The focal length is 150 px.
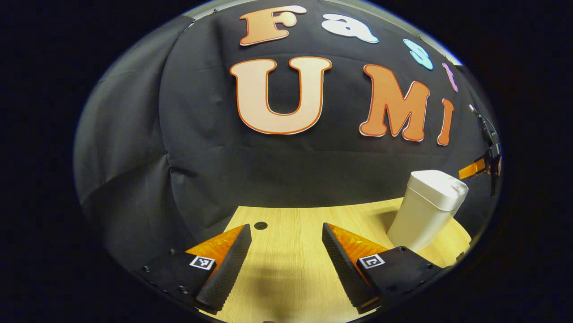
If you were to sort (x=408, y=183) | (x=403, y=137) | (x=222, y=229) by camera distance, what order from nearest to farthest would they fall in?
1. (x=408, y=183)
2. (x=403, y=137)
3. (x=222, y=229)

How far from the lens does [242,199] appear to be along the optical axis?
664 millimetres

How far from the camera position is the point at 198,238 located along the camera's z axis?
47.8cm

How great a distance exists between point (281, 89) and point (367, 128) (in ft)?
1.128

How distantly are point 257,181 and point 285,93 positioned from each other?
41.0 centimetres

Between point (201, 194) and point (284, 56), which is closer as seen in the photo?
point (284, 56)

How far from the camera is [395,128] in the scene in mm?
423

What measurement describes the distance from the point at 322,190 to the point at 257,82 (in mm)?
552

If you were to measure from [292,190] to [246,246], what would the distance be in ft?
1.602

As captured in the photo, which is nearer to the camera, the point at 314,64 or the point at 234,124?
the point at 314,64

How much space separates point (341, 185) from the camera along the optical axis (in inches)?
22.85

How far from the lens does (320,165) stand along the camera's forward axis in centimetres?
54.2

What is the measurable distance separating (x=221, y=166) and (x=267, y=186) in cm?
22.4

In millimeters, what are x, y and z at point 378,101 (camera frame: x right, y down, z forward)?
(327, -252, 386)

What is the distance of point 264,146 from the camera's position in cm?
52.3

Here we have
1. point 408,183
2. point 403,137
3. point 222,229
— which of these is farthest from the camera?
point 222,229

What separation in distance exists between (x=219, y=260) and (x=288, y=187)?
0.533 meters

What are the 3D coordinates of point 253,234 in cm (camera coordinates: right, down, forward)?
(-13.3, 32.6, 50.6)

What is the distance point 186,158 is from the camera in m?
0.437

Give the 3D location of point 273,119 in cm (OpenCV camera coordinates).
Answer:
(-4.5, -17.4, 47.2)

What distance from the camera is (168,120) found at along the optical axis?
34.8cm

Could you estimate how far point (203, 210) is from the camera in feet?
1.732

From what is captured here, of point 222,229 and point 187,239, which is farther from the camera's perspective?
point 222,229
